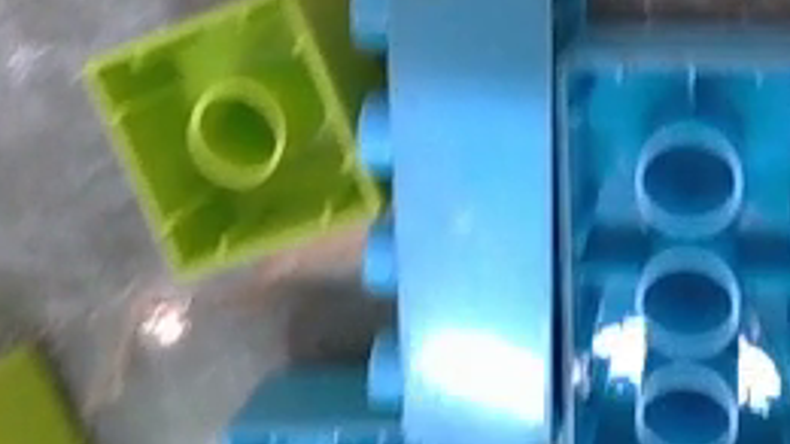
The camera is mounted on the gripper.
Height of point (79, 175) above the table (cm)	0.0
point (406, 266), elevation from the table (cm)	3.2
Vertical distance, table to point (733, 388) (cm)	2.1
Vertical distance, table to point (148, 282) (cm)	0.0
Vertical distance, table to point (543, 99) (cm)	3.2
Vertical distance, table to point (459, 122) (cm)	3.2
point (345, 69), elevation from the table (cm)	2.0
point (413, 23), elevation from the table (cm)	3.1
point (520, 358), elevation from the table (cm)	3.2
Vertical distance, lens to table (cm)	16.0
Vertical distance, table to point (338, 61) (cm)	2.1
